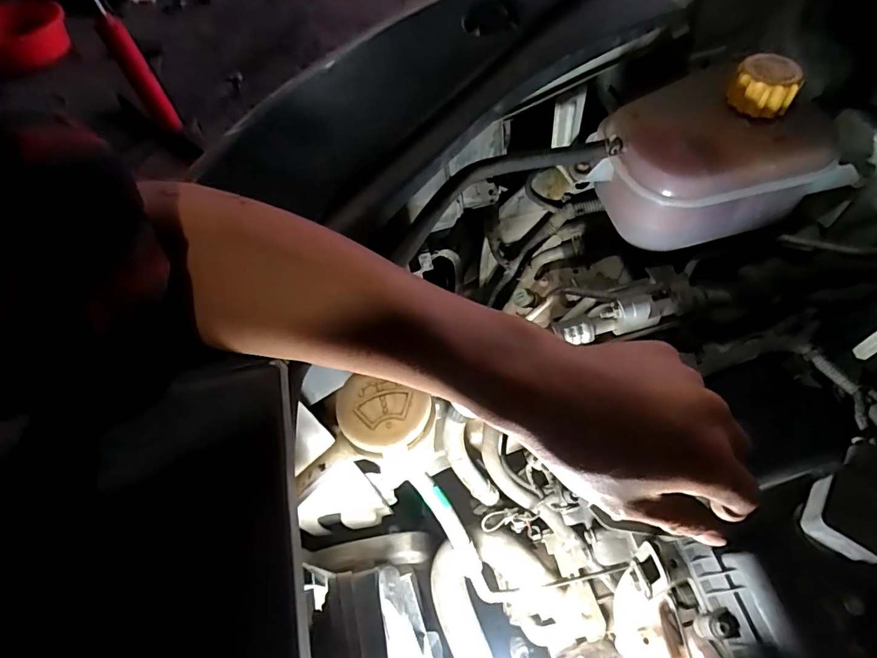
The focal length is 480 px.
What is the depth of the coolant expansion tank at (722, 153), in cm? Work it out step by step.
Opposite edges: (608, 217), (828, 115)
True size: about 21.3 cm
Size in pixels = sqrt((828 - 608)^2 + (217 - 115)^2) = 242 px
Distance from the camera = focal length * true size / size in pixels = 480 * 21.3 / 242 = 42.2 cm
